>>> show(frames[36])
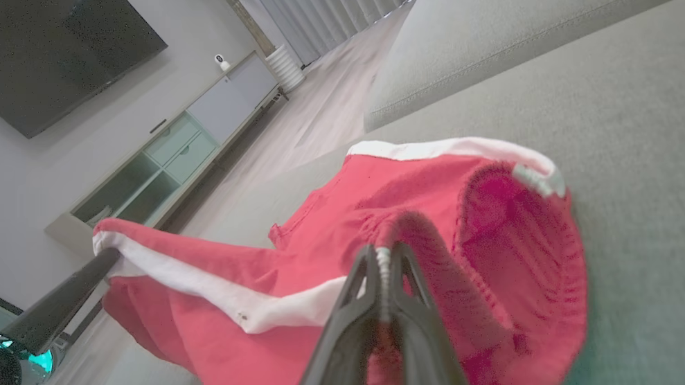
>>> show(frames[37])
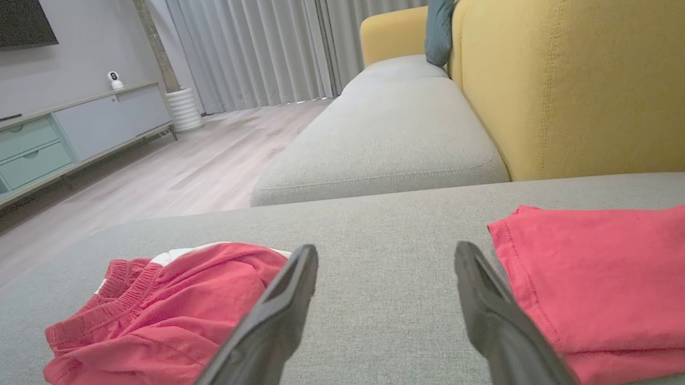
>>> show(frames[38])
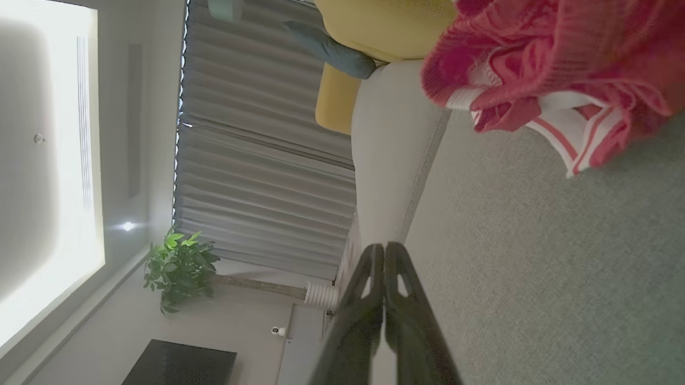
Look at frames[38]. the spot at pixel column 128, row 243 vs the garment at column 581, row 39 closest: The garment at column 581, row 39.
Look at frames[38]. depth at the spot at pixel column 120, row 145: 356 cm.
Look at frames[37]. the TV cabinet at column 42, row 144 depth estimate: 215 cm.
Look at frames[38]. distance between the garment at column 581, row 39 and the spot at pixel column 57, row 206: 342 cm.
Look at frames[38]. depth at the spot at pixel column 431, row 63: 18 cm.
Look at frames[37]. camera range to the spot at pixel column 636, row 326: 19 cm.
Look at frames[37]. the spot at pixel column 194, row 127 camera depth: 354 cm.
